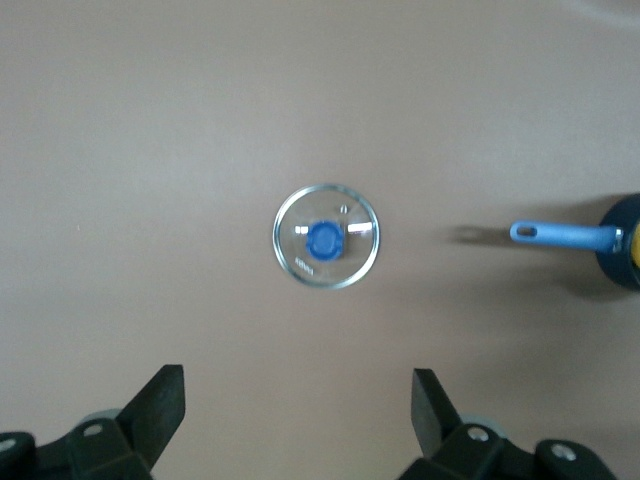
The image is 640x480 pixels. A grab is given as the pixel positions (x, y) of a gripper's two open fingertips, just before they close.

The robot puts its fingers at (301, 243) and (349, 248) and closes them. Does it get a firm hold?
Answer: Yes

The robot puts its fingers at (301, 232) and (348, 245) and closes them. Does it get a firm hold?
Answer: Yes

